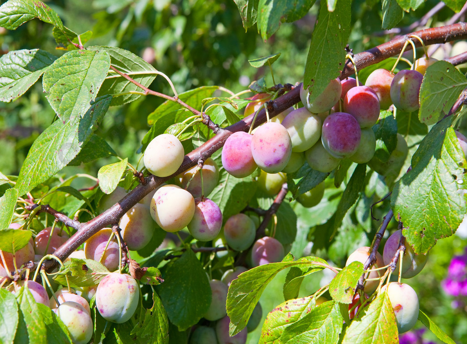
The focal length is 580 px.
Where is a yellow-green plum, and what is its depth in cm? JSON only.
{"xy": [271, 147], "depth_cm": 40.5}
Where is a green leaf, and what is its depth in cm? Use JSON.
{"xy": [58, 146], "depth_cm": 43.3}
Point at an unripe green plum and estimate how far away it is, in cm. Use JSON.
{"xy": [403, 304], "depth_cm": 39.0}
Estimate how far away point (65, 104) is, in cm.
39.6
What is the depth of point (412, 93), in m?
0.44
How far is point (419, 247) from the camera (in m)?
0.40
